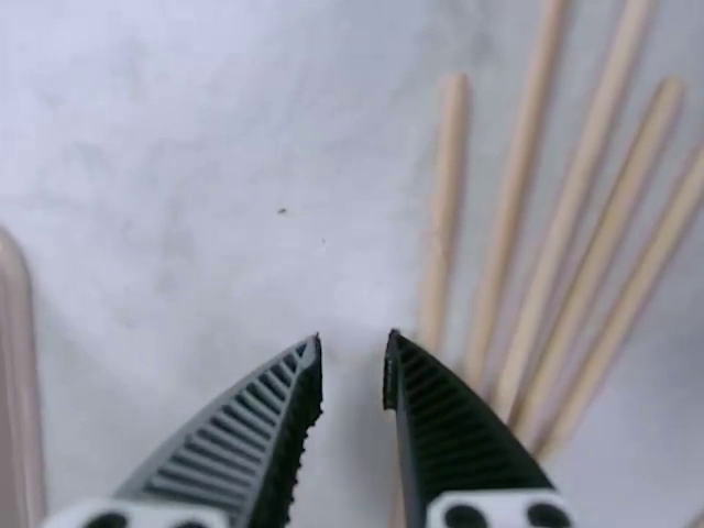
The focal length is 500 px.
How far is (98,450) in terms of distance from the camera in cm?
15.9

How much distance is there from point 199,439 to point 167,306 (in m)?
0.057

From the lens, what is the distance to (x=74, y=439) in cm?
15.9

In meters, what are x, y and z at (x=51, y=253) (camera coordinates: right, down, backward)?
(-0.085, -0.004, -0.141)

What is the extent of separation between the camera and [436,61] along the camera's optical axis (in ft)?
0.364

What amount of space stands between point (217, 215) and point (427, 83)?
6.2 centimetres

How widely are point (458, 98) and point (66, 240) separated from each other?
0.111 meters

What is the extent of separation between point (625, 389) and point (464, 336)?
4.2 cm

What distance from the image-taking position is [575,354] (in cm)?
12.6

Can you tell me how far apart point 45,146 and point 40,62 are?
21 mm

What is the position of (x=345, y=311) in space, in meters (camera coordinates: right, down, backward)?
(-0.002, 0.012, -0.132)

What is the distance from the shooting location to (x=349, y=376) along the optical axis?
13.8 centimetres

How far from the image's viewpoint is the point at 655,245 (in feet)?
0.376

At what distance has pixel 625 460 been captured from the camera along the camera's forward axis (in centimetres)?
13.2

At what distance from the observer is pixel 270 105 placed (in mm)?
120

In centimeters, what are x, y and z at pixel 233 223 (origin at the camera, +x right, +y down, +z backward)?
(-3.1, -1.1, -13.0)

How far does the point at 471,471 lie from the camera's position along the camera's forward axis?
0.276 feet

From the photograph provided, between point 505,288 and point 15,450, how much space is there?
0.491 ft
